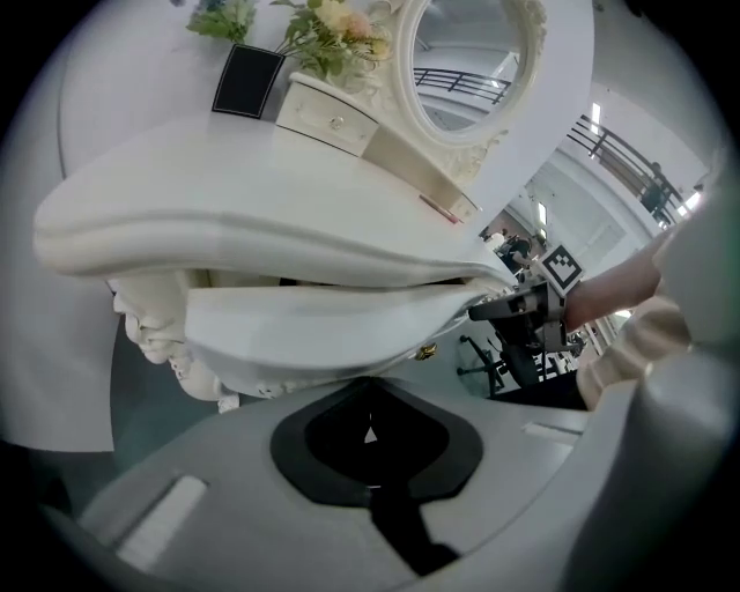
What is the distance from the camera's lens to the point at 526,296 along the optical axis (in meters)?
0.204

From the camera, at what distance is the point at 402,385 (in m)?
0.092

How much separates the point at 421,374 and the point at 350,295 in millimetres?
1155

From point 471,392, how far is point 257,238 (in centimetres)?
163.8

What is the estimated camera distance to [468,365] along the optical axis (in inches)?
53.79

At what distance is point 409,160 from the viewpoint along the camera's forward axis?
1.221 ft

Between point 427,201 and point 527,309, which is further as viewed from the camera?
point 427,201

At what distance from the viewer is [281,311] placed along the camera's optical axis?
0.303 feet

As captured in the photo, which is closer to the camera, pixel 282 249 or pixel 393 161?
pixel 282 249

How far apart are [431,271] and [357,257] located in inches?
2.91

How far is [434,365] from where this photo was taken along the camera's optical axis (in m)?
1.170

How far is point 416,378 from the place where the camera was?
40.85 inches

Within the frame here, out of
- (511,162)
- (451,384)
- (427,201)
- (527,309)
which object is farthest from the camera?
(451,384)

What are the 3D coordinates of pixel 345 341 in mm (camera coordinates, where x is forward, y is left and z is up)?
(101, 15, -29)

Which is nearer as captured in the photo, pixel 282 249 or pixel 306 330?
pixel 282 249

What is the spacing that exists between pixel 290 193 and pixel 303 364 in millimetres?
111

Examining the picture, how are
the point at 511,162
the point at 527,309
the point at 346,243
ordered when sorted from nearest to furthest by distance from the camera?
the point at 346,243 < the point at 527,309 < the point at 511,162

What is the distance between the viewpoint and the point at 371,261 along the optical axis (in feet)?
0.310

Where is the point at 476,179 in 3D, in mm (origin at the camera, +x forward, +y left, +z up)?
(628, -481, 514)

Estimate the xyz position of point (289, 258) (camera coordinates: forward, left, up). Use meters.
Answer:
(0.072, 0.035, 0.016)

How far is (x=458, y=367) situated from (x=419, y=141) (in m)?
1.500

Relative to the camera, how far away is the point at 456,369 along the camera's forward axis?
4.145 ft

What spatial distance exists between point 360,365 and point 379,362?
0.014 meters
